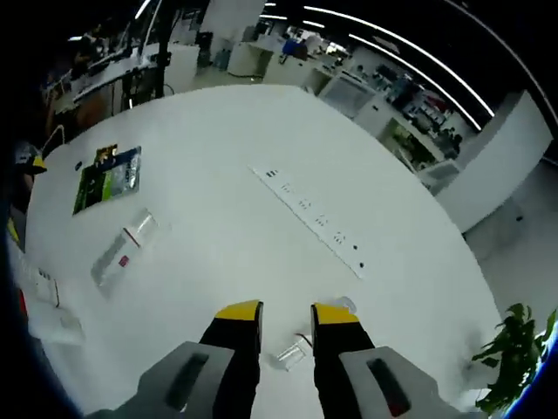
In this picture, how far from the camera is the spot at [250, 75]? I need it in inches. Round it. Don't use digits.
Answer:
One hundred eight inches
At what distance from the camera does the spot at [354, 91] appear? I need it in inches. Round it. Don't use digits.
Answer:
Forty-eight inches
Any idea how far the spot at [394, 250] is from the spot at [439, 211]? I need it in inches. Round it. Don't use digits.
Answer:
Eighteen inches
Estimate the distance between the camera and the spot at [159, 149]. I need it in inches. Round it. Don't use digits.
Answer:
Eleven inches
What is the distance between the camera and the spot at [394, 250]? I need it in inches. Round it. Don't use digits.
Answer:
Thirteen inches
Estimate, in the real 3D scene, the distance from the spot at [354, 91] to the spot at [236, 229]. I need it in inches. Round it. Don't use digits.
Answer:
Sixty-two inches
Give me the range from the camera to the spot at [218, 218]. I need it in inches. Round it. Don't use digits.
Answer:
Ten inches
